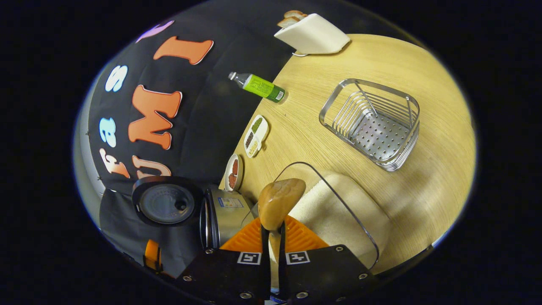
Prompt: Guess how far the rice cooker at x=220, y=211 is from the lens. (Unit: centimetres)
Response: 26.9 centimetres

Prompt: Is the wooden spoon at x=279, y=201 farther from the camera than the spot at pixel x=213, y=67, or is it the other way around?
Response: the spot at pixel x=213, y=67

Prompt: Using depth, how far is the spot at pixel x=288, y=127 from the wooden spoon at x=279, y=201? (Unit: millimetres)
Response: 310 millimetres

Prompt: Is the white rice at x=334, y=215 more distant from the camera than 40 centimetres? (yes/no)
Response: no

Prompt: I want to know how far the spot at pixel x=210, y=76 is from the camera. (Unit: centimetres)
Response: 46.3 centimetres

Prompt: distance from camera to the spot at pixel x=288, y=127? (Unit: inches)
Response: 14.8 inches

